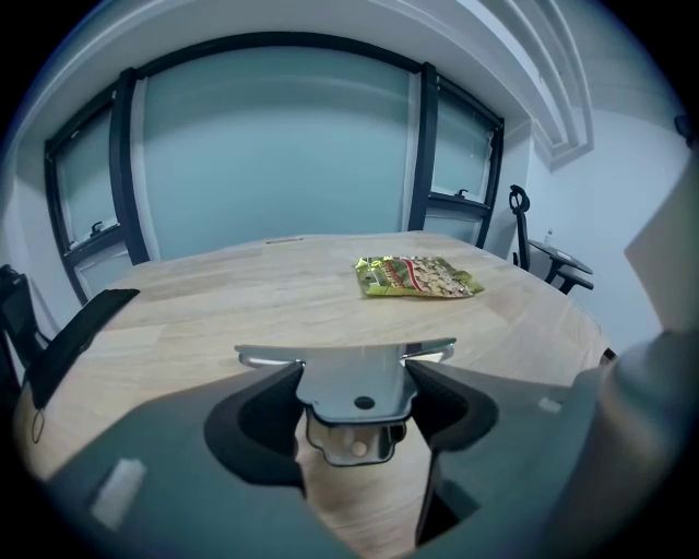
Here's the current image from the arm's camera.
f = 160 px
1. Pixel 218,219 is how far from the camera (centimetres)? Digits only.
64.9
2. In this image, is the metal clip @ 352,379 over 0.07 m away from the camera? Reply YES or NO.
YES
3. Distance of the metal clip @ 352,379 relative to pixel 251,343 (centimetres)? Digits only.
13.1
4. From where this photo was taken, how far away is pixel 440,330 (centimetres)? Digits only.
18.8
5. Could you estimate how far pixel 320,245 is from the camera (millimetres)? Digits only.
463
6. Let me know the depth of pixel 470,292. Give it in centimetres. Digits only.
24.9
